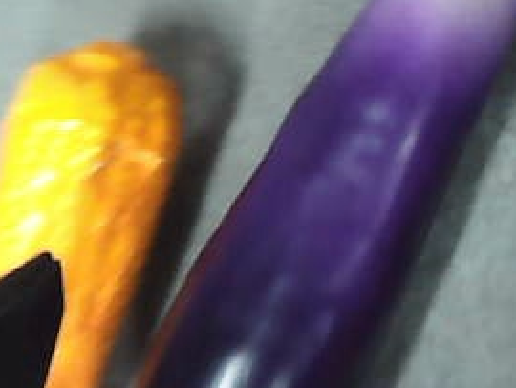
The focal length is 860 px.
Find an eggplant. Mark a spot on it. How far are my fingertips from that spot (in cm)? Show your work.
Where the fingertips would meet: pixel (320, 276), depth ~ 12.3 cm
Eggplant: pixel (253, 364), depth ~ 19.3 cm
Forward = object depth - fingertip depth = 19.3 - 12.3 = 7.0 cm
Right of the fingertips ~ -1.4 cm
Down from the fingertips ~ 3.6 cm
Straight-line distance = sqrt(forward**2 + right**2 + down**2) = sqrt(7.0**2 + (-1.4)**2 + 3.6**2) = 8.0 cm
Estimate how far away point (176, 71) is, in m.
0.257
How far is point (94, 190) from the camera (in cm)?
22.2
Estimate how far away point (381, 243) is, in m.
0.194
